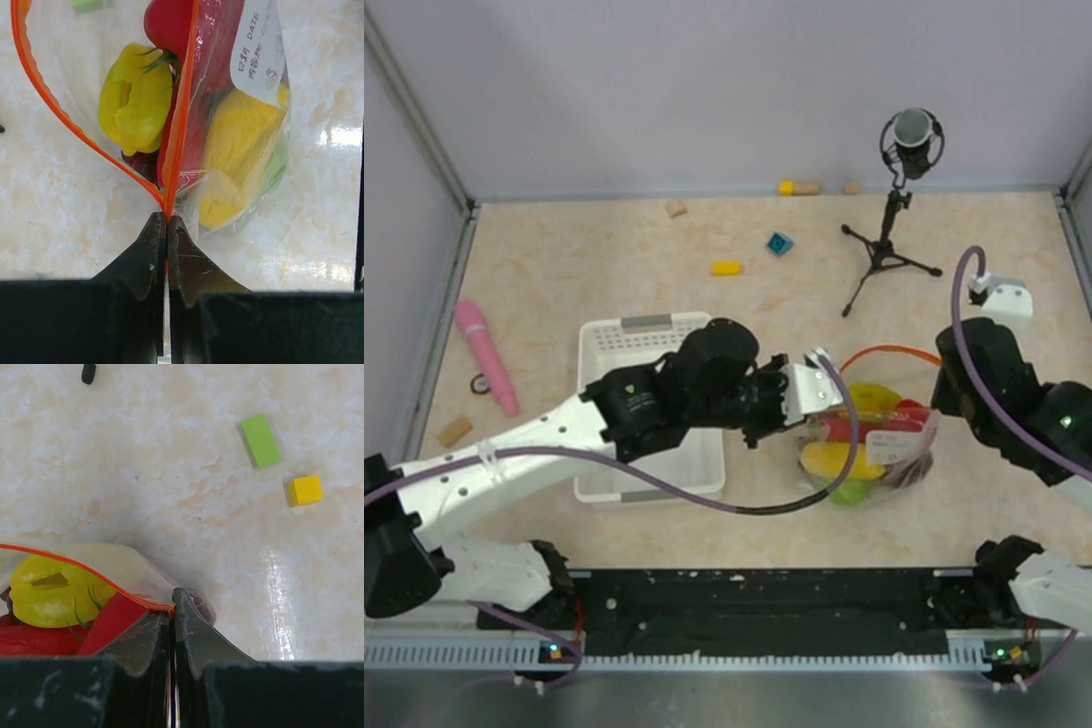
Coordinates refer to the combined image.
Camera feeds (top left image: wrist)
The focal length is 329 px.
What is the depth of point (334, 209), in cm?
32.2
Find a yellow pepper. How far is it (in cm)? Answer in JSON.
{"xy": [135, 99], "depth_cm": 23.3}
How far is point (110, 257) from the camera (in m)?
0.369
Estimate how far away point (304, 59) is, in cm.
34.7
